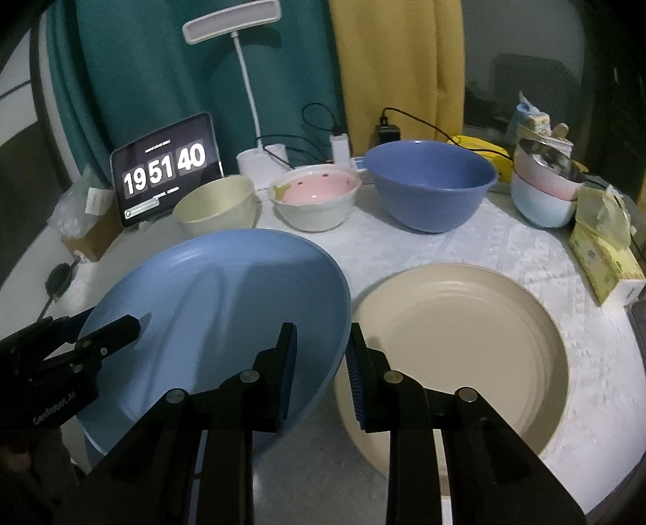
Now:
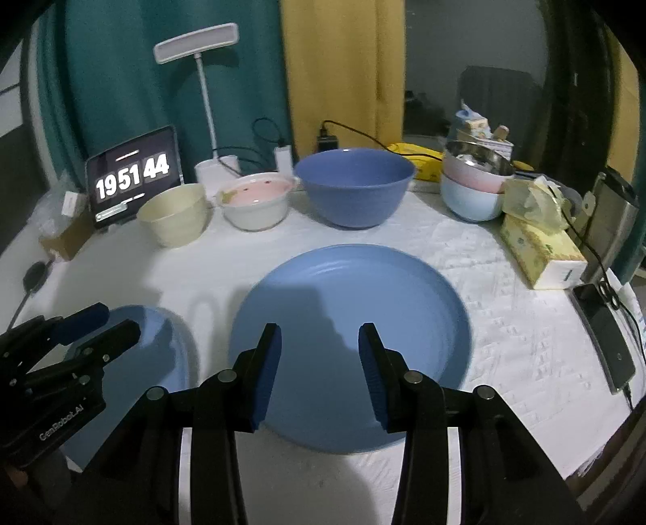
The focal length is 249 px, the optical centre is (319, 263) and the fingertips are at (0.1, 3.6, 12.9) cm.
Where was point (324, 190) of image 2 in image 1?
[401, 189]
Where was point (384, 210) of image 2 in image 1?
[465, 214]
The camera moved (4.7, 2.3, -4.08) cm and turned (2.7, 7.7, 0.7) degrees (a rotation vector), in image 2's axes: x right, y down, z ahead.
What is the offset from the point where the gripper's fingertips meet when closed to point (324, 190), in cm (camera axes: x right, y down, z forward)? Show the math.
Match in image 1: (401, 189)
Lens distortion: too large to triangulate
Estimated depth ≈ 27.7 cm
Right of the camera ≈ 0.5 cm
Down from the camera ≈ -8.4 cm
Offset = (right, down, depth) - fingertips = (0.5, -8.4, 27.7) - (0.1, 3.6, 12.9) = (0.4, -12.0, 14.8) cm
Between the fingers? no
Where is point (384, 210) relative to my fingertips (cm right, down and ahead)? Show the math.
Match in image 1: (465, 214)
Lens distortion: too large to triangulate
Estimated depth ≈ 30.0 cm
Right of the camera ≈ 8.2 cm
Down from the camera ≈ -6.7 cm
Offset = (right, down, depth) - fingertips = (8.2, -6.7, 30.0) - (0.1, 3.6, 12.9) = (8.1, -10.3, 17.1) cm
Between the fingers? no
